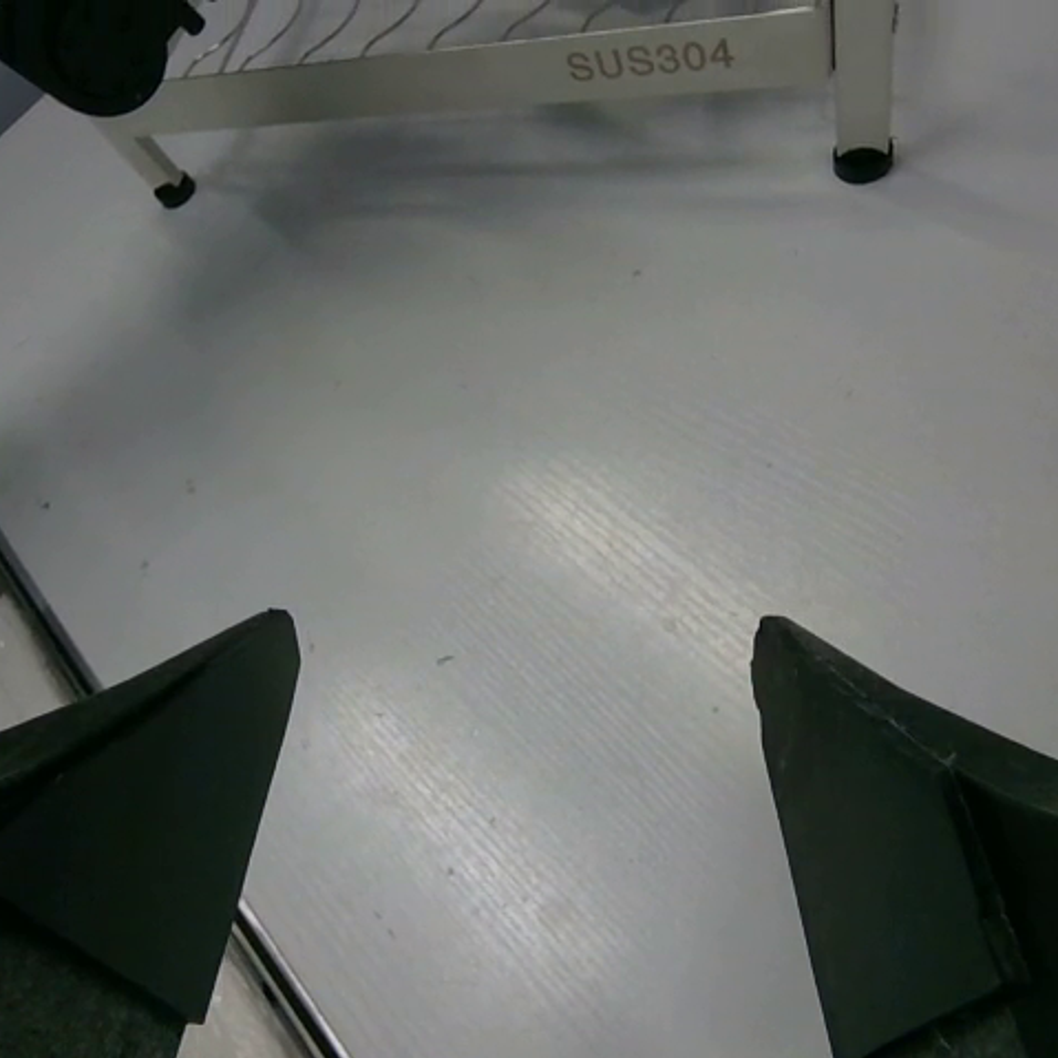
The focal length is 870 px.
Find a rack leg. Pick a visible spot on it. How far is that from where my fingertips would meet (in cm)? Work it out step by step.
Where the fingertips would meet: at (518, 635), depth ≈ 14.9 cm
Rack leg: at (869, 87), depth ≈ 32.1 cm
Ahead = object depth - fingertip depth = 32.1 - 14.9 = 17.2 cm
Right of the fingertips ≈ 12.4 cm
Down from the fingertips ≈ -18.2 cm
Total distance = √(ahead² + right² + down²) = √(17.2² + 12.4² + (-18.2)²) = 27.9 cm
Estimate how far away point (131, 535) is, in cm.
39.8
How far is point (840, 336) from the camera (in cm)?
32.4
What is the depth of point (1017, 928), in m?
0.063
